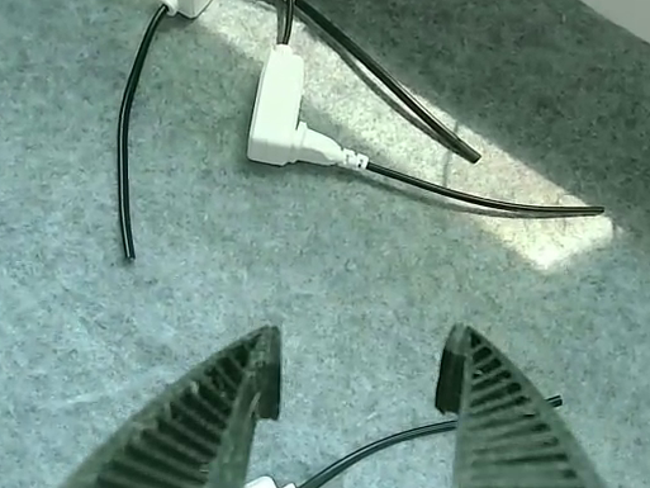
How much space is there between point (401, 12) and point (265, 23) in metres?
0.074

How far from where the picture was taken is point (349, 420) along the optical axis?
26.5 centimetres

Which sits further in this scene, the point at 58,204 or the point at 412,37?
the point at 412,37

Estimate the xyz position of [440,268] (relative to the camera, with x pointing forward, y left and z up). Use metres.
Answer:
(0.284, -0.057, -0.012)

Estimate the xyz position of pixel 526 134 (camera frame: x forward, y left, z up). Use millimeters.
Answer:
(304, -107, 58)

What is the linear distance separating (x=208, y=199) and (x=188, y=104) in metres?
0.051

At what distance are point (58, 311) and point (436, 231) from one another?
184mm

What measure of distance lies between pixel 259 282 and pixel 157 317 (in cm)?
4.9

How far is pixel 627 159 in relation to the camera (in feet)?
1.006

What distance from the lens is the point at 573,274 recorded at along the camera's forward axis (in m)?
0.290

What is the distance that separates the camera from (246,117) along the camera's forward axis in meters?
0.292

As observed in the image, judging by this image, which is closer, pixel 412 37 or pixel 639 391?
pixel 639 391

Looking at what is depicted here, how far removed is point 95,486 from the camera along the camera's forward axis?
82 millimetres

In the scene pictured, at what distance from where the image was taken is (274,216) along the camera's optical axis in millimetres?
282

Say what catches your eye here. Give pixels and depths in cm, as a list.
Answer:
- slanting strip (537,232): 29.3 cm

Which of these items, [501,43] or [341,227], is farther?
[501,43]

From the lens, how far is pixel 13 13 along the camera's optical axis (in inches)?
11.51

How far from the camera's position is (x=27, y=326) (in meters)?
0.260
